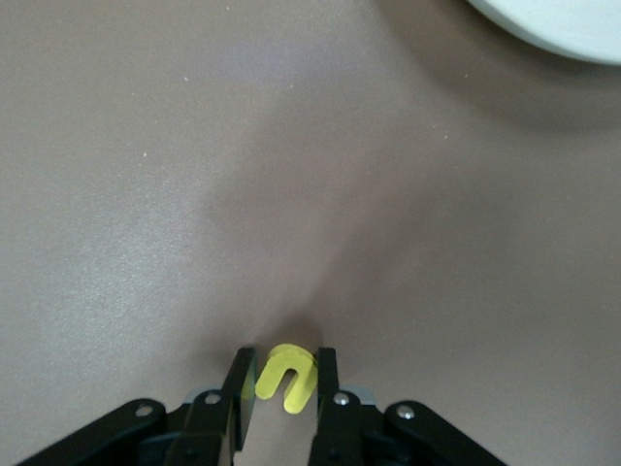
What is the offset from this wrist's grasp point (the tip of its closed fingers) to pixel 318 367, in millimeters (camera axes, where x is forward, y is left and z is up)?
(-23, -13, 10)

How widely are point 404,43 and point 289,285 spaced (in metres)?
0.112

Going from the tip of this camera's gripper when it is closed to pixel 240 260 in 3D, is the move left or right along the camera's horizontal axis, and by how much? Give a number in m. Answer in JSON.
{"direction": "left", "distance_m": 0.019}

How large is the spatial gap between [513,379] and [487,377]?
0.012 m

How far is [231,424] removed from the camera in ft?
0.393

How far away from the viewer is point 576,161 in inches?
6.44

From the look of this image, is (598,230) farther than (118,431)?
Yes

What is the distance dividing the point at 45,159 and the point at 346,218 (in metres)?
0.123

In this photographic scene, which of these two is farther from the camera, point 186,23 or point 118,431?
point 186,23

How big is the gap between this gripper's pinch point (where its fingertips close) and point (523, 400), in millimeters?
108

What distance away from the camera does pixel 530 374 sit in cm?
16.8

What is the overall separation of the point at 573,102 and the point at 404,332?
0.124 meters

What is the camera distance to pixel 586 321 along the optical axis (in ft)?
0.555

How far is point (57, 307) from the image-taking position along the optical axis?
151 mm

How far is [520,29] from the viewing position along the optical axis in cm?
14.1

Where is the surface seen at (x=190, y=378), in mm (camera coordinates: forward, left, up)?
(157, 51, -60)

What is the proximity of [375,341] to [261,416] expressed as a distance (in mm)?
58

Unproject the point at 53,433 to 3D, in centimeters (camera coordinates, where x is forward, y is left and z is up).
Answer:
(15.4, 10.7, -8.2)

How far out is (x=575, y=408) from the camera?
0.561 feet

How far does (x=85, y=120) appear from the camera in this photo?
0.148 m

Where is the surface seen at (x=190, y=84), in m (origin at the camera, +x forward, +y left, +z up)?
(0.150, 0.049, 0.060)

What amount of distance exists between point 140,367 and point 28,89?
0.119 m

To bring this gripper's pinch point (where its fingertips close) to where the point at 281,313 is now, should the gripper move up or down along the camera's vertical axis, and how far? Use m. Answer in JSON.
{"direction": "up", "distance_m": 0.027}

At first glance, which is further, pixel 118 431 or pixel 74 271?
pixel 74 271

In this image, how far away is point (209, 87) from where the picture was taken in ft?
0.496
